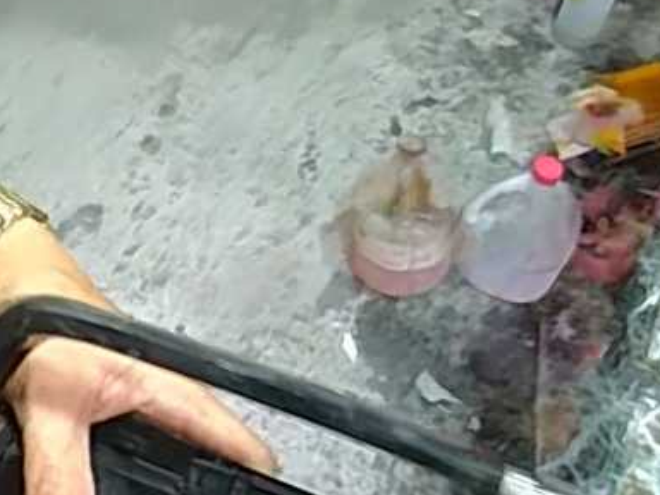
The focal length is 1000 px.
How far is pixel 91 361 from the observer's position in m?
0.35

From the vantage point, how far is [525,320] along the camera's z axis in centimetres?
152.0

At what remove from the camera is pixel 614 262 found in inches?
60.92

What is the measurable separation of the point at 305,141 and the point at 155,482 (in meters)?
1.36

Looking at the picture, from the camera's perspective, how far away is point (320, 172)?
1.64 m

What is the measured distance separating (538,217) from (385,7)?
58.9cm

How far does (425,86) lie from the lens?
1.73m

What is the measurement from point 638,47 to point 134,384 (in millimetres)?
1613

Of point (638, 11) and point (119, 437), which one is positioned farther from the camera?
point (638, 11)

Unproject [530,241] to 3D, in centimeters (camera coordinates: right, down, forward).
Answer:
(28.7, -1.0, 145.8)

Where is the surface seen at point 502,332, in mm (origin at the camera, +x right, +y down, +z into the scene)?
(254, 124, 1507)

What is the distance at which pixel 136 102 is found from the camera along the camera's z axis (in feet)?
5.58

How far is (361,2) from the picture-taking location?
71.68 inches

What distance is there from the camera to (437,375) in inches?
57.56

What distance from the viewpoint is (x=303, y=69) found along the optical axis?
173.6 cm

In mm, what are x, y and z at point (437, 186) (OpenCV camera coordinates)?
(146, -85, 1377)

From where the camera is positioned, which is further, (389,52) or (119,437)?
(389,52)

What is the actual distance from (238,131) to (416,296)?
434 mm

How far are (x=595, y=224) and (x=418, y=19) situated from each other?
0.50 meters

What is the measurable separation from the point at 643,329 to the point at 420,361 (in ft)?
2.59
